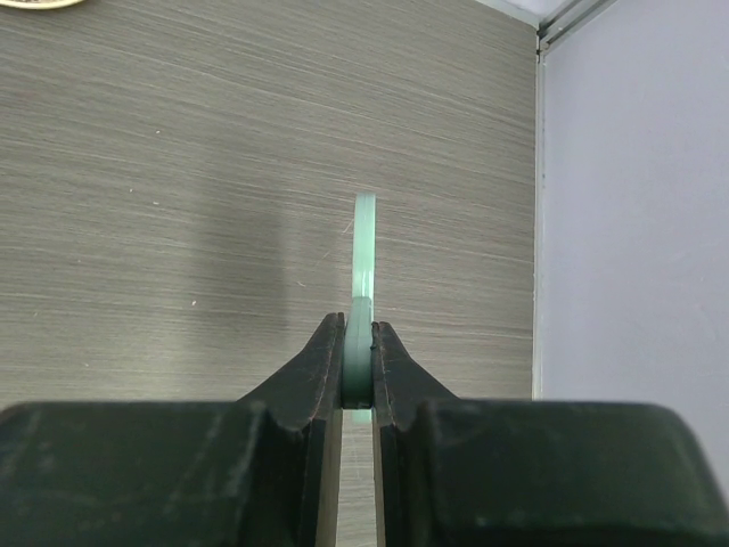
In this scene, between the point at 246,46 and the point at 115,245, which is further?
the point at 246,46

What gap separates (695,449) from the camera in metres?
0.033

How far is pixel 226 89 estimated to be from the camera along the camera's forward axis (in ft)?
1.358

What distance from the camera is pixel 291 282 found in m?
0.415

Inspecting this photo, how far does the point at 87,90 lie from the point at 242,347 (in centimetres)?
25.1

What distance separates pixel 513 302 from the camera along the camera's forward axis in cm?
51.2

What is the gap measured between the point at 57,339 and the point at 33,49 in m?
0.234

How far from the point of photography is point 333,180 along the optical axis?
44.5cm

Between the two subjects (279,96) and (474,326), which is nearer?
(279,96)

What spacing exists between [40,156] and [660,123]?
0.580 meters

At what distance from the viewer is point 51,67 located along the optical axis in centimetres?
36.1

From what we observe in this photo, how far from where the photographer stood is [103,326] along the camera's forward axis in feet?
1.154

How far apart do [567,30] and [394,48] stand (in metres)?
0.265

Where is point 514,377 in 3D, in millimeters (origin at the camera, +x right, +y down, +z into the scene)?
(166, 117, 499)

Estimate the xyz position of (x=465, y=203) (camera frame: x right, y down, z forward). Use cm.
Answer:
(11.2, -7.9, 50.4)

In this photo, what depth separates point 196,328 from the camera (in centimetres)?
37.8

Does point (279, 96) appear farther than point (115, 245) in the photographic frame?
Yes

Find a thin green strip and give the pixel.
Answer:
[365,245]
